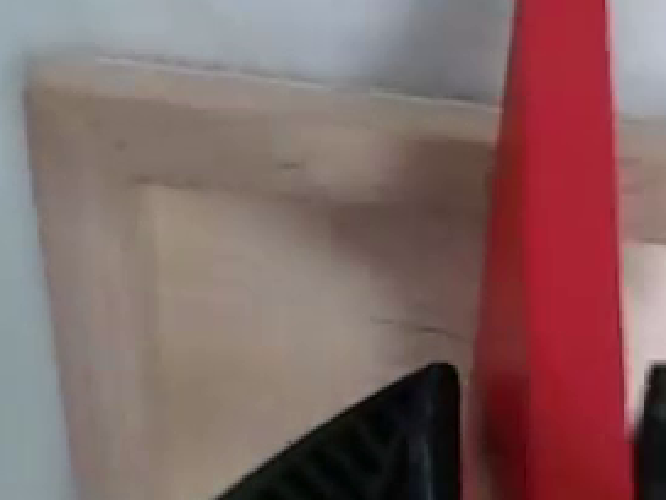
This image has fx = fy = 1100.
**Which of these is closer to the viewer: point (x=184, y=420) or point (x=444, y=8)?**
point (x=444, y=8)

**At what distance from the camera does point (x=380, y=42) appear?**
about 0.114 meters

**Pick the farther one: point (x=211, y=140) or point (x=106, y=447).**
point (x=106, y=447)

**does point (x=258, y=410) exceed 0.2 meters in distance from the camera
True or false?**
false

**How far from the camera would you say point (x=3, y=415) is?**
about 0.154 meters

**Roughly how far is point (x=3, y=415) from point (x=106, y=447) in the actual scene?**
about 0.014 meters

